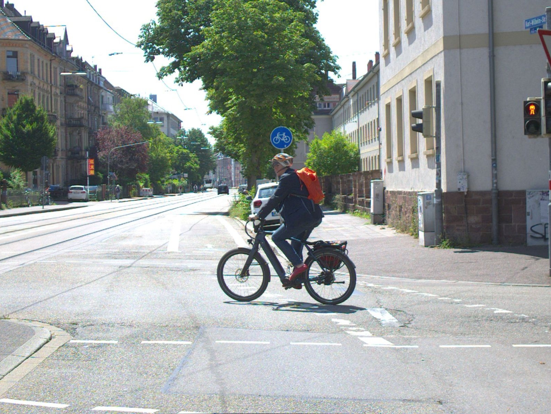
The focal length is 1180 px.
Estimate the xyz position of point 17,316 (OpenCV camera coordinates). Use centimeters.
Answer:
(-285, 119, 1296)

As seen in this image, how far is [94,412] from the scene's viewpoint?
26.3 feet

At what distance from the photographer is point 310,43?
53068 mm

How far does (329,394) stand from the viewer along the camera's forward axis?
8.72 metres

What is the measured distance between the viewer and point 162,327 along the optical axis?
1221cm

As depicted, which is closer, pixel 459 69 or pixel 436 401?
pixel 436 401

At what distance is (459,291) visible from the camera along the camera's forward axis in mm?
16879

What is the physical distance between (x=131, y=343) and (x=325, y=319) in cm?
274

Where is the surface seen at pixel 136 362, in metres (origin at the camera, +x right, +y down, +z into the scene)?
(-1.20, 1.33, 10.16)

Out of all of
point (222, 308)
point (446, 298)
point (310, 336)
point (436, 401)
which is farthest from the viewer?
point (446, 298)

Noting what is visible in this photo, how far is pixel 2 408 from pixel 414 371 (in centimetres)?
353

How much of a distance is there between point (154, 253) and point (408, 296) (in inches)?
415

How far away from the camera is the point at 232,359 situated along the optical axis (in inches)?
406

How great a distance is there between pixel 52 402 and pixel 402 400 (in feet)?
8.23

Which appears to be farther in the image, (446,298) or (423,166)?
(423,166)

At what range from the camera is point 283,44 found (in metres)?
52.4

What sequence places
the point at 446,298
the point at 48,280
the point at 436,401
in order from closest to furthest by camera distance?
the point at 436,401, the point at 446,298, the point at 48,280

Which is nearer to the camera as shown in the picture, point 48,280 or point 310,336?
point 310,336

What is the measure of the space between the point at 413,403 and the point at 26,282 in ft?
34.2

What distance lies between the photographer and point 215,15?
59.3 metres

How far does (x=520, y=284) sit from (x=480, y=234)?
16.6ft

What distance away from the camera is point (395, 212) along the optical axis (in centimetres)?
3474

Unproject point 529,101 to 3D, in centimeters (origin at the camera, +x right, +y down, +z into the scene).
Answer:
(490, -201, 2283)
